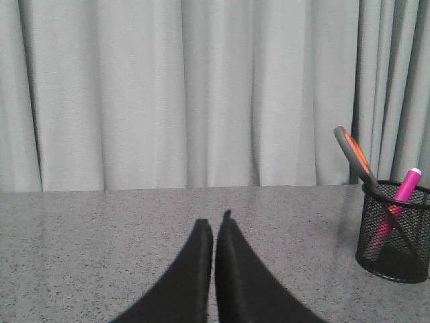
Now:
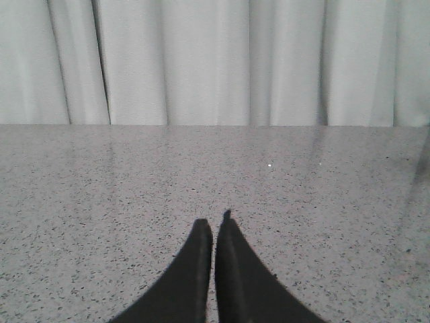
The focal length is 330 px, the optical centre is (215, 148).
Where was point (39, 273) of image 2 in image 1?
out of view
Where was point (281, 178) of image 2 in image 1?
hidden
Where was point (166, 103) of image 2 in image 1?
[104, 168]
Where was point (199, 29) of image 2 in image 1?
[137, 98]
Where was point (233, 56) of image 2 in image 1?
[170, 124]
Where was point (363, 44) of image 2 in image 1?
[286, 114]
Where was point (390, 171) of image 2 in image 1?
[312, 235]
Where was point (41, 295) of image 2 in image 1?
out of view
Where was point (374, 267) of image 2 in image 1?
out of view
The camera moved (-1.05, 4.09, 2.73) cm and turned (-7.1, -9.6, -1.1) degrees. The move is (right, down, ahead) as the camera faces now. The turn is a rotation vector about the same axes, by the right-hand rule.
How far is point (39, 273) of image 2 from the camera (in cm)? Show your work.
In image 1: out of view, so can't triangulate
Depth by eye ≈ 25.0 cm
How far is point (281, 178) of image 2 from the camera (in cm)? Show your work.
In image 1: hidden, so can't triangulate
Depth by eye ≈ 41.1 cm
